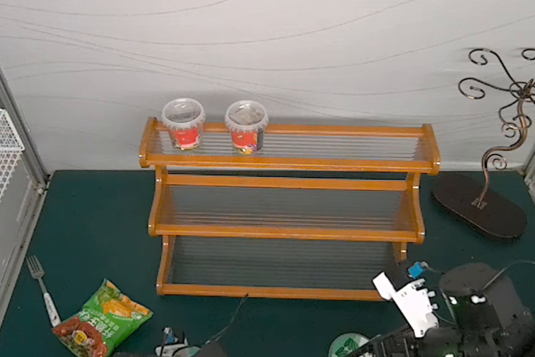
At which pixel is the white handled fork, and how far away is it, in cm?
(37, 269), 106.4 cm
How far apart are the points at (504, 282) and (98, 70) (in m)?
0.889
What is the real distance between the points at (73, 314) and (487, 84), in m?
0.875
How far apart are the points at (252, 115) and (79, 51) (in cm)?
42.8
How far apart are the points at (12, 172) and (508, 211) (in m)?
1.001
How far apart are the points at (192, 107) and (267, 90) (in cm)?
35.7
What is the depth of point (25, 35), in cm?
101.5
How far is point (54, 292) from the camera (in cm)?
102.6
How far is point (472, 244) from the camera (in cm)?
112.9
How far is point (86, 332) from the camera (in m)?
0.929
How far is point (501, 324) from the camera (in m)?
0.525
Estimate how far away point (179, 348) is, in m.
0.667
